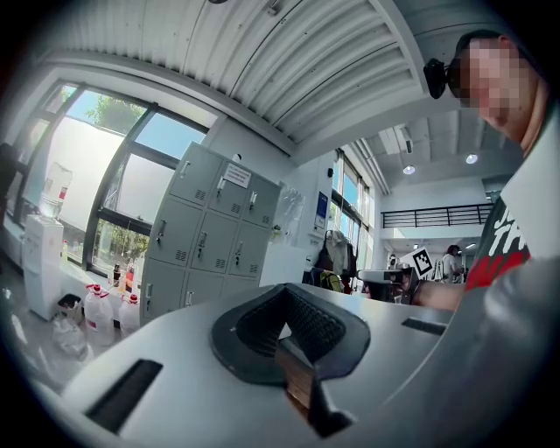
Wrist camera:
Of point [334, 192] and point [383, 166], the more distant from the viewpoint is point [383, 166].
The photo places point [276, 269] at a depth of 120 centimetres.
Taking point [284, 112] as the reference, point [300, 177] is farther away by 72 centimetres.
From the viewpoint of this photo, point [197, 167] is 85 centimetres away.
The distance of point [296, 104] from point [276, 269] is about 190 centimetres.
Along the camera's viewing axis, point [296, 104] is 130 centimetres out.
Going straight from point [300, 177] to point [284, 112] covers 103 centimetres.
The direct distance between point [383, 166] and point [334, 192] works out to 367 centimetres.
